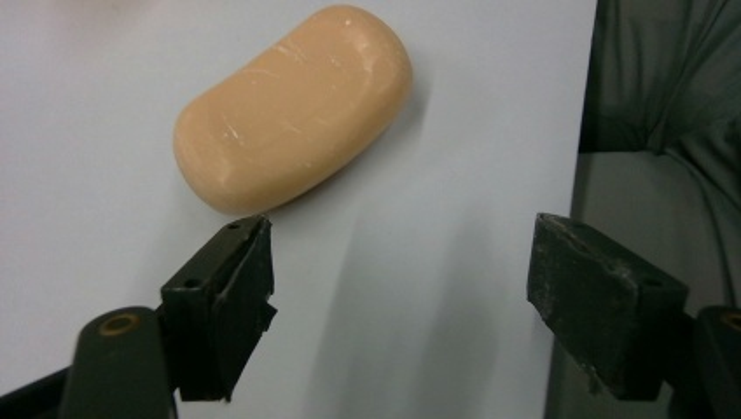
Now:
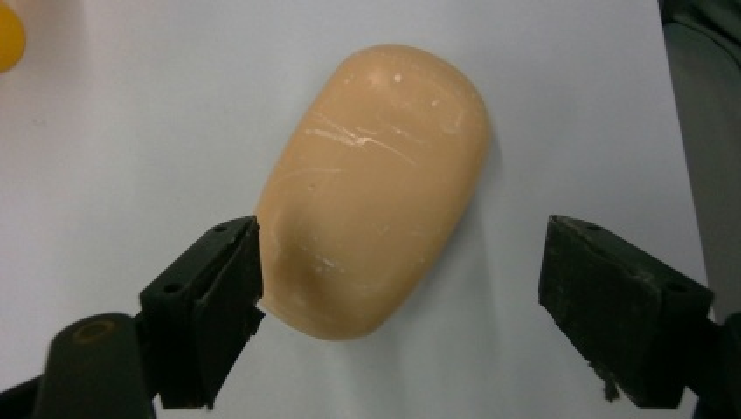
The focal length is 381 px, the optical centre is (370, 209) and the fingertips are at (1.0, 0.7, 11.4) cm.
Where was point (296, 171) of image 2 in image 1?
[252, 70]
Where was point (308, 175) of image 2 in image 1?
[258, 74]
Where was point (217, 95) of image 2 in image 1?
[240, 23]
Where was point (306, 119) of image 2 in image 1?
[279, 40]
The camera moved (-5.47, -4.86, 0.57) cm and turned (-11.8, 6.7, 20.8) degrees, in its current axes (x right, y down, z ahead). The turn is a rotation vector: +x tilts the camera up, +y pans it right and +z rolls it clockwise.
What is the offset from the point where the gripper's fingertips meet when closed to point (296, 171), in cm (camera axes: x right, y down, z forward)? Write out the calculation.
Match in image 1: (252, 70)
Lens distortion: small
With the camera's turn undone = (252, 70) rotated by (11.8, -6.7, -20.8) degrees = (124, 34)
Parallax in x = 124 − 296 = -172 px
Pixels from centre = 124 − 370 = -246 px
Depth = (focal length × move right − pixels from centre × move ahead) ÷ parallax = (381 × (-5.47) − (-246) × 0.57) ÷ (-172) = (-2084.07 − (-140.22)) ÷ (-172) = -1943.85 ÷ (-172) = 11.3 cm
Right of the camera = (x − centre x) × depth ÷ focal length = (296 − 370) × 11.3 ÷ 381 = -2.2 cm
Down from the camera = (y − centre y) × depth ÷ focal length = (171 − 209) × 11.3 ÷ 381 = -1.1 cm
From the fingertips = (right, down, depth) − fingertips = (-2.2, -1.1, 11.3) − (1.0, 0.7, 11.4) = (-3.2, -1.8, -0.1) cm
Between the fingers? maybe
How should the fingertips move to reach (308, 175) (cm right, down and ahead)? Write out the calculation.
Match in image 1: (258, 74)
Lens distortion: small
With the camera's turn undone = (258, 74) rotated by (11.8, -6.7, -20.8) degrees = (132, 36)
Parallax in x = 132 − 308 = -176 px
Pixels from centre = 132 − 370 = -238 px
Depth = (focal length × move right − pixels from centre × move ahead) ÷ parallax = (381 × (-5.47) − (-238) × 0.57) ÷ (-176) = (-2084.07 − (-135.66)) ÷ (-176) = -1948.41 ÷ (-176) = 11.1 cm
Right of the camera = (x − centre x) × depth ÷ focal length = (308 − 370) × 11.1 ÷ 381 = -1.8 cm
Down from the camera = (y − centre y) × depth ÷ focal length = (175 − 209) × 11.1 ÷ 381 = -1.0 cm
From the fingertips = (right, down, depth) − fingertips = (-1.8, -1.0, 11.1) − (1.0, 0.7, 11.4) = (-2.8, -1.7, -0.3) cm
Between the fingers? maybe
